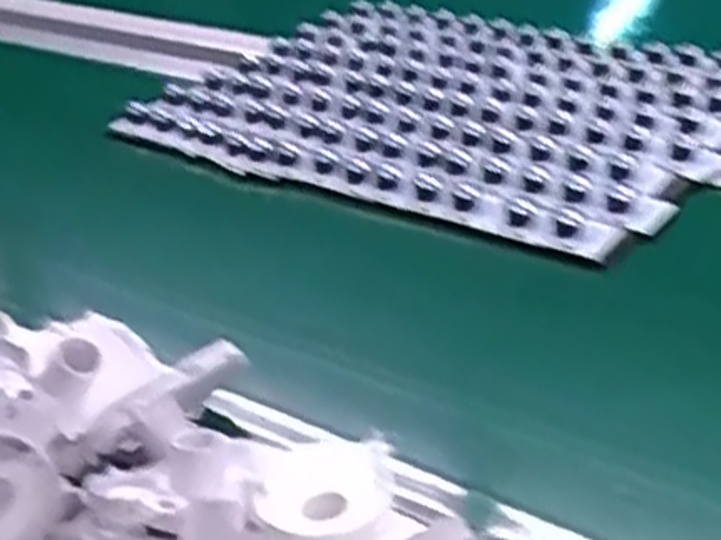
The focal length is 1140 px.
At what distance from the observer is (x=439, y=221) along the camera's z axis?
796 mm

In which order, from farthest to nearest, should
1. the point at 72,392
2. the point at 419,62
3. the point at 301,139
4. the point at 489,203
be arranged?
the point at 419,62 > the point at 301,139 > the point at 489,203 > the point at 72,392

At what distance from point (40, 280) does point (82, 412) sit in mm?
1020

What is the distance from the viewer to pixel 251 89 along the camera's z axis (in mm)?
991

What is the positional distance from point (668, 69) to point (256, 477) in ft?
1.817

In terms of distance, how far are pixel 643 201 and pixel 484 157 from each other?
5.14 inches

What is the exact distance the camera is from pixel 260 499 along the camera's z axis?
535 millimetres

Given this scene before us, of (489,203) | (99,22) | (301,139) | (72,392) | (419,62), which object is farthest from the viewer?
(99,22)

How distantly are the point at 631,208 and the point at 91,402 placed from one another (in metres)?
0.375

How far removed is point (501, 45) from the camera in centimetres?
101.2

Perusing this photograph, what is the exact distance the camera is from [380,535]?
19.44 inches

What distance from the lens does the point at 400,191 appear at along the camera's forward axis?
819 mm

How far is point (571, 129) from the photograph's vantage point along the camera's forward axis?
864 millimetres

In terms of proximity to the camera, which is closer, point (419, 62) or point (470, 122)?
point (470, 122)

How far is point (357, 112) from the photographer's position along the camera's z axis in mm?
930

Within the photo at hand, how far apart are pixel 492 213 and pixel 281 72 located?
321 mm

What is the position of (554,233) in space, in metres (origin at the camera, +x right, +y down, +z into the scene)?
(0.127, -0.024, 0.750)

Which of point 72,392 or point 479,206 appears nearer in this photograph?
point 72,392

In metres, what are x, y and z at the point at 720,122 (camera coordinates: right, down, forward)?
(0.268, -0.110, 0.849)

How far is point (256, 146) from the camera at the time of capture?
0.889m

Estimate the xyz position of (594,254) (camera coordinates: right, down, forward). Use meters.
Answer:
(0.149, -0.010, 0.728)

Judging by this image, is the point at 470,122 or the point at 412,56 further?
the point at 412,56

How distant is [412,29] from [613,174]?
0.336 m
